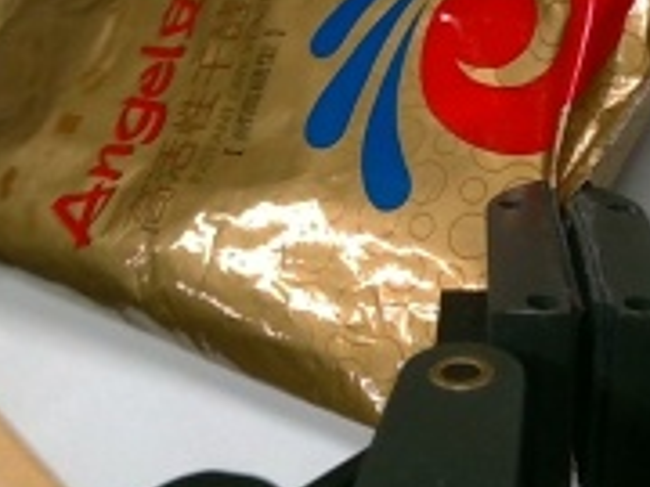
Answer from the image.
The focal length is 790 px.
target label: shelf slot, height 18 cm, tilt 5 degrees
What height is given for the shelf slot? The height given for the shelf slot is 18 cm.
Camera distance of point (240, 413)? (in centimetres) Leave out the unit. 14.7
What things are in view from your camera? I can see a shiny gold package with red and blue printing, my black gripper, a white surface and a tan patch in the corner.
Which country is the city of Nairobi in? Kenya
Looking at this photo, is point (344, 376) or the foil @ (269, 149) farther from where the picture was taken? foil @ (269, 149)
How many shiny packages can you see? One
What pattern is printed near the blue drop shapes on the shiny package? There are thin outlined circles of different sizes printed near the blue drops.
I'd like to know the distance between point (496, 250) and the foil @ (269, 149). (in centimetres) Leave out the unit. 6.0
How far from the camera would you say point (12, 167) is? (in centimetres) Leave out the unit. 17.6
